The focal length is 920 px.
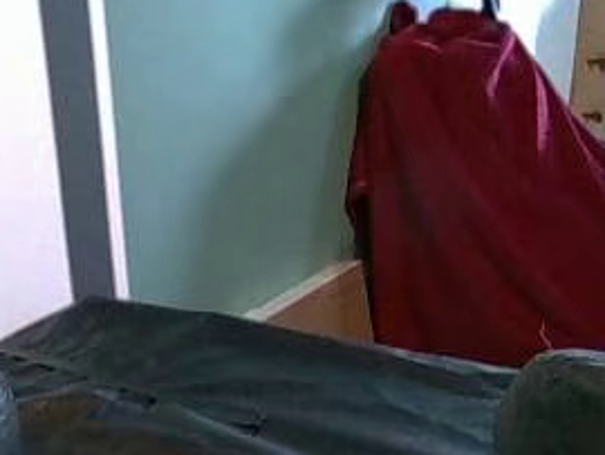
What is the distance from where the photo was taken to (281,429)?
2.186ft

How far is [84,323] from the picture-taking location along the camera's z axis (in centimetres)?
87.7

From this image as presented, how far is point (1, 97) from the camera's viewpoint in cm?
92.0

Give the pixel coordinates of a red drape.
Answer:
(516,191)

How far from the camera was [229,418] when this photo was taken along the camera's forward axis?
0.700 m

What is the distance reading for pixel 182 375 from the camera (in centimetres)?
77.8

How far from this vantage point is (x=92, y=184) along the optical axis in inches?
41.88

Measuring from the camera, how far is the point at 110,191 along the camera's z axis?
109.1 centimetres

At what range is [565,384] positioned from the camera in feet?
0.302
